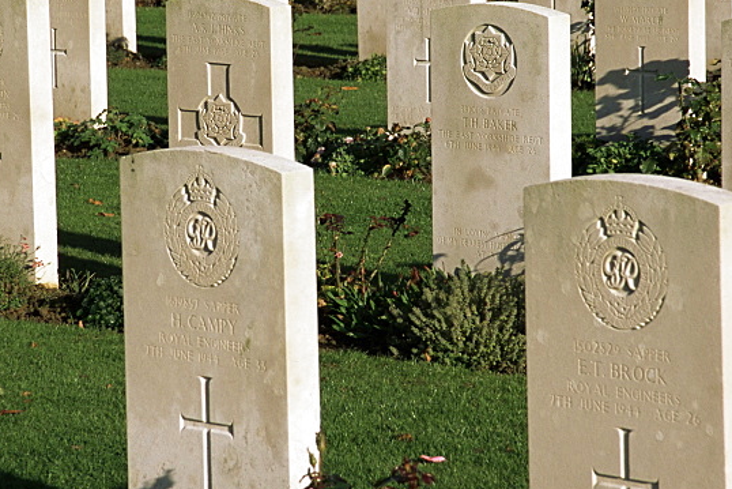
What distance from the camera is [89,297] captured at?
854 cm

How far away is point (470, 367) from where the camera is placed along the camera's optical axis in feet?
25.5

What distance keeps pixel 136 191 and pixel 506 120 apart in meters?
2.82

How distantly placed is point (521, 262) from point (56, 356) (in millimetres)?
2254

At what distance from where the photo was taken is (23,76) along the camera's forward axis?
878cm

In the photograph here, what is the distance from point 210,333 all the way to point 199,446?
382 mm

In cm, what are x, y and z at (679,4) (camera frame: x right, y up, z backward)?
(187, 143, -1042)

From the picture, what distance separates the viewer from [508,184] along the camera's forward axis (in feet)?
27.0

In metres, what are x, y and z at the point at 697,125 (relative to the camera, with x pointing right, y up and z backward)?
(1.80, 0.65, -9.54)

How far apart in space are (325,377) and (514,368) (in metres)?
0.84

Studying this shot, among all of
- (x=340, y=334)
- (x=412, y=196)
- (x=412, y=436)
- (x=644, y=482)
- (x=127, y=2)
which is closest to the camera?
(x=644, y=482)

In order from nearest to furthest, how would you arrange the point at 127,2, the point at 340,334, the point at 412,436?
the point at 412,436, the point at 340,334, the point at 127,2

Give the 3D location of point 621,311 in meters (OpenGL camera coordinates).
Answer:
(0.74, -0.19, -5.08)

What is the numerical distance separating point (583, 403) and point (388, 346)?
114 inches

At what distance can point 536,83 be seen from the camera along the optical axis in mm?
8030

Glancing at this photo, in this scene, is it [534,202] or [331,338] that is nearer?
[534,202]

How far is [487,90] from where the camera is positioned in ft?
26.8

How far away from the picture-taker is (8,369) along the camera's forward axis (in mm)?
7758

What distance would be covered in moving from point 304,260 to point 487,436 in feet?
5.60

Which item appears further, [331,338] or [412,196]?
[412,196]

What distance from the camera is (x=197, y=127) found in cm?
898

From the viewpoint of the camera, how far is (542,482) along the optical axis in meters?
5.32

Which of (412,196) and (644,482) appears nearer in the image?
(644,482)
